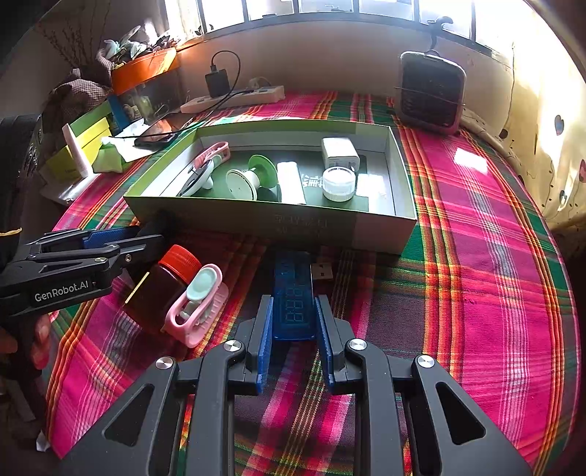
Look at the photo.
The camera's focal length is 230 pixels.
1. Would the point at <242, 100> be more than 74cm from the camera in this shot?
No
